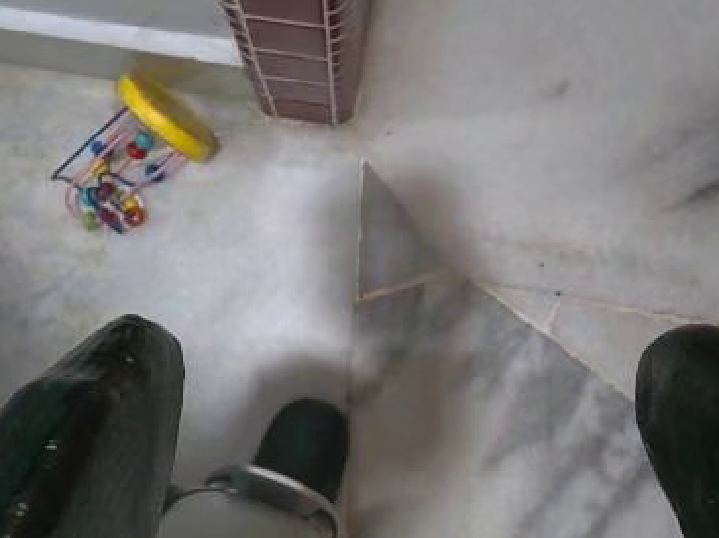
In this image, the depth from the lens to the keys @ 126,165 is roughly 66.3cm.
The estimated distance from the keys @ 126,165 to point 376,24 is 24.1cm.
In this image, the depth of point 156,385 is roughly 9.0cm.
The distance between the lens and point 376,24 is 68.2cm.
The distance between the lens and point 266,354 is 65.7cm.
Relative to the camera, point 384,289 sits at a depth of 66.4cm.
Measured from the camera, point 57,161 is 67.0cm away.
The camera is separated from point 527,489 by 65.0cm.
